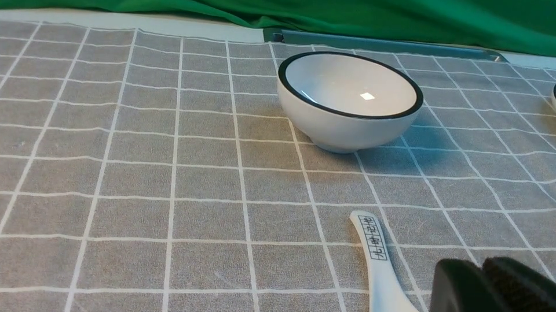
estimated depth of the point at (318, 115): 14.5 inches
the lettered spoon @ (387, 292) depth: 11.5 inches
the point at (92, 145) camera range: 14.8 inches
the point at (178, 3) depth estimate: 23.5 inches
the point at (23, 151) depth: 14.1 inches
